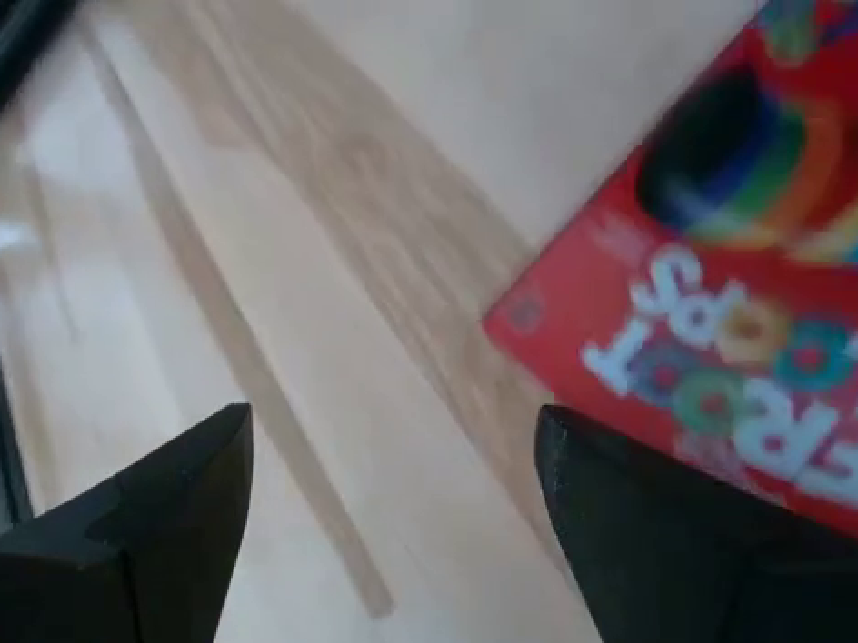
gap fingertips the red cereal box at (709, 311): 8 cm
